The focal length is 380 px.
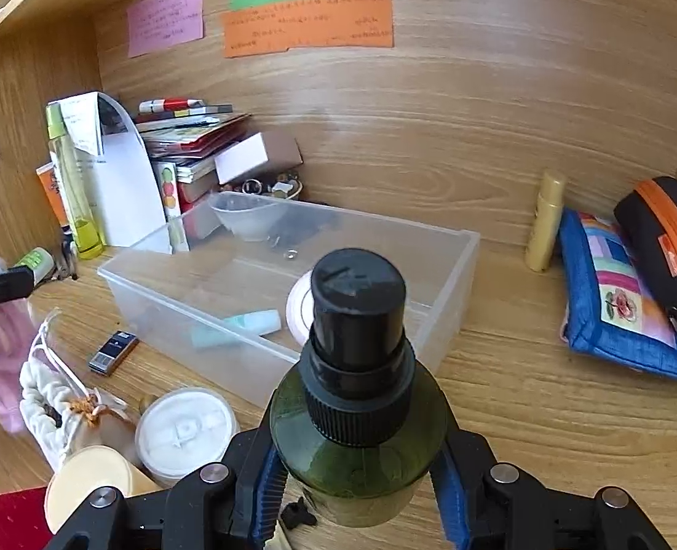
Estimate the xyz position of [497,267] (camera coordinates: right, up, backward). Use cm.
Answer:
(16.3, 1.0, -36.9)

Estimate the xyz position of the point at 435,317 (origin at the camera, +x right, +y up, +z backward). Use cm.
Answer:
(5.0, -2.1, -19.1)

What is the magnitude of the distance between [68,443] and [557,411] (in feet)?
0.976

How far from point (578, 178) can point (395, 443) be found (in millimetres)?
377

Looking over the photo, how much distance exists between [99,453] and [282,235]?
0.264 meters

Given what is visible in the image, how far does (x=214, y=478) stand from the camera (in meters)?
0.071

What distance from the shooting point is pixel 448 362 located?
0.266 meters

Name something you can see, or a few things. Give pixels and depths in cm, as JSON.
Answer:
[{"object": "yellow tube", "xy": [546, 219], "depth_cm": 32.2}, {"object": "white drawstring bag", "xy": [53, 398], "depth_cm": 15.6}, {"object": "dark green spray bottle", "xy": [358, 422], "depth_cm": 6.7}, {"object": "bin", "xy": [454, 293], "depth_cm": 22.2}, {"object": "blue pouch", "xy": [619, 293], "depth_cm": 22.1}, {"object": "orange-zip case", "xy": [676, 250], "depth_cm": 19.1}]

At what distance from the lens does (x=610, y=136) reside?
0.293 meters

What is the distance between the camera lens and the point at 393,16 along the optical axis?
0.319 metres

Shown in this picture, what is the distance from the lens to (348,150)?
1.374 feet

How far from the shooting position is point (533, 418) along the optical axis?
8.49 inches

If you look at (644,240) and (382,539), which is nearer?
(382,539)

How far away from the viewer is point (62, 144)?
14.27 inches

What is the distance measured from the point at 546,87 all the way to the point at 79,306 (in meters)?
0.539

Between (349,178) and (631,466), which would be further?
(349,178)

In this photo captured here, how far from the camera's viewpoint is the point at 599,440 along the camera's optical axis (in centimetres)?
19.2
